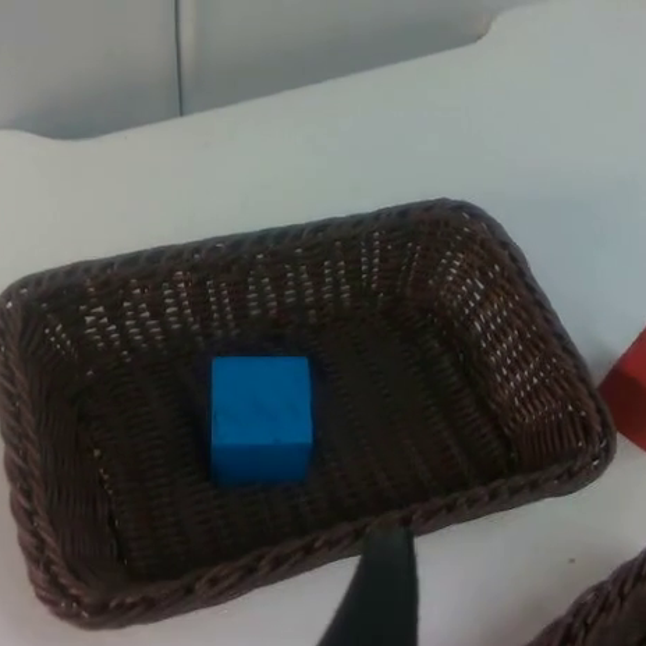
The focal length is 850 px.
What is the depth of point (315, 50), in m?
0.678
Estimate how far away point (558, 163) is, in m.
0.648
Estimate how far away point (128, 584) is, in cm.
37.2
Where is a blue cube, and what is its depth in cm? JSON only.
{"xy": [261, 396], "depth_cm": 42.4}
